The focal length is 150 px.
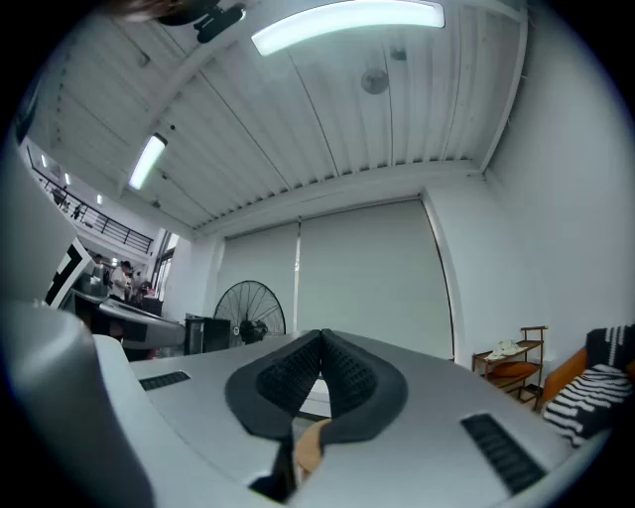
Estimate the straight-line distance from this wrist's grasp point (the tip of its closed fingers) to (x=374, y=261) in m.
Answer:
1.81

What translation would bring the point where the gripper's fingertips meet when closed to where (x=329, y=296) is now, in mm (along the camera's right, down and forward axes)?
(142, 474, 1704)

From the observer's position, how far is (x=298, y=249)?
221.8 centimetres

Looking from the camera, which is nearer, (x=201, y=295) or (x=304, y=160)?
(x=304, y=160)

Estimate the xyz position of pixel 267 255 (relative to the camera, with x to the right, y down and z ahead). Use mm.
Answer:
(-843, 32, 2381)

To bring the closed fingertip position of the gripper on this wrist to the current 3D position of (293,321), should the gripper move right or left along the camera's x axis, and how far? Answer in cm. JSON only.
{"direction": "left", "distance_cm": 32.8}

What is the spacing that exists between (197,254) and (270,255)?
6.913 feet

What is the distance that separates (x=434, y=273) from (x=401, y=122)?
1789 mm

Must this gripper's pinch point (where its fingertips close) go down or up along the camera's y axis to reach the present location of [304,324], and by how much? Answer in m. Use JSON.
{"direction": "down", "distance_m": 0.846}

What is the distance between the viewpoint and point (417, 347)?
127.6 cm

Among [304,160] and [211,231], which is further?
[211,231]

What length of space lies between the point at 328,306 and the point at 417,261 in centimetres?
119.5

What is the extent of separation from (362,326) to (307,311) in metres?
0.71

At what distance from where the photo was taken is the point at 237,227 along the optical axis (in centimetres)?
273.3

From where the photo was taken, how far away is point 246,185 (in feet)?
7.01

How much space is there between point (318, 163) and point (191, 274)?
3.46 meters

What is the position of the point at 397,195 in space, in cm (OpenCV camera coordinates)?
(113.4, -83.4, 195.2)

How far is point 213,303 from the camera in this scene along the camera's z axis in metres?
2.52

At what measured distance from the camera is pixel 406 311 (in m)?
1.46

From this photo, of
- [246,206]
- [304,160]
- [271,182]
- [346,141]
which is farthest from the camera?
[246,206]

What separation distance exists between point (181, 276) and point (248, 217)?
2.57 m

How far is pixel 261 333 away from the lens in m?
1.08

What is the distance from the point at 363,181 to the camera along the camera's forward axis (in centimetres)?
188.3

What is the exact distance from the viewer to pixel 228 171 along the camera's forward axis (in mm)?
1854

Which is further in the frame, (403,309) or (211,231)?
(211,231)

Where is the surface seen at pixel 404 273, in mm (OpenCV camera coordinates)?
(999, 232, 1612)

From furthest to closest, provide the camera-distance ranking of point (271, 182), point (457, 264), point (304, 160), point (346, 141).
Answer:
1. point (271, 182)
2. point (304, 160)
3. point (346, 141)
4. point (457, 264)
